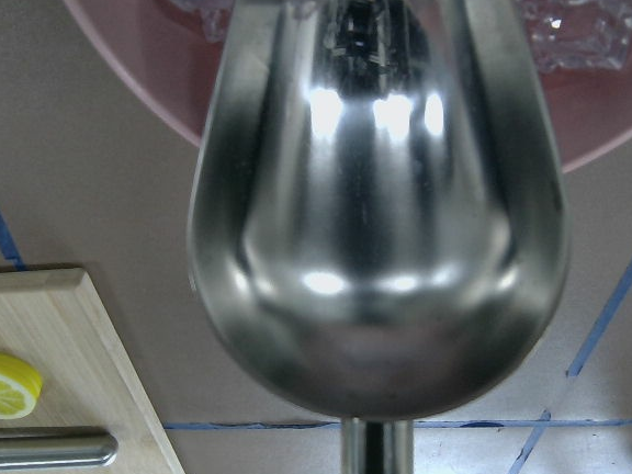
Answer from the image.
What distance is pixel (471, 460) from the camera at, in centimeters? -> Roughly 49.3 centimeters from the viewpoint.
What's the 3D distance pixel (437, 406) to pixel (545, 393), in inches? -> Roughly 14.0 inches in a straight line.
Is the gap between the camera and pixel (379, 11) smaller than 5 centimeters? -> Nope
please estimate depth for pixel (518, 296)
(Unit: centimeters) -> Estimated at 12.1 centimeters.
